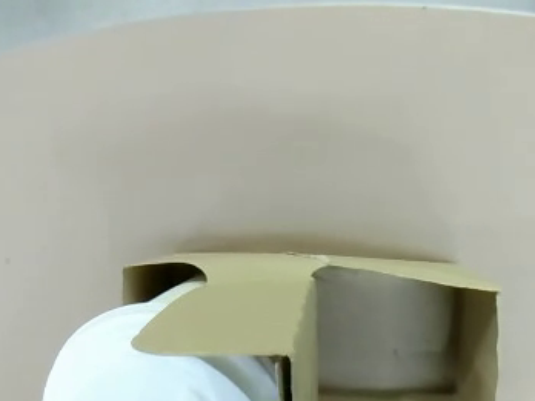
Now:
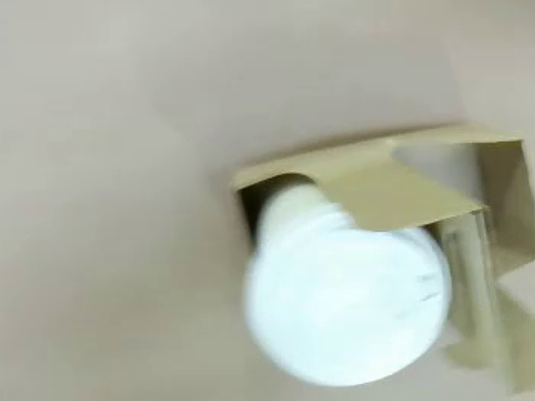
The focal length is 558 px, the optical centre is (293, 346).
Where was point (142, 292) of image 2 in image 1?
out of view
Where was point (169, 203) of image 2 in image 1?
out of view
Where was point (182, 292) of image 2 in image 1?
out of view
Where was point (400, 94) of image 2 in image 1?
out of view
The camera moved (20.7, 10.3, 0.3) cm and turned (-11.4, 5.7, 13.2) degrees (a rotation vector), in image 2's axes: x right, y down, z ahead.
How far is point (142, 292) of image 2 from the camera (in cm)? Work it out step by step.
Match in image 1: out of view, so can't triangulate
Depth by eye ≈ 41.2 cm
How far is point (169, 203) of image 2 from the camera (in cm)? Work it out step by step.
Match in image 1: out of view, so can't triangulate
Depth by eye ≈ 38.6 cm
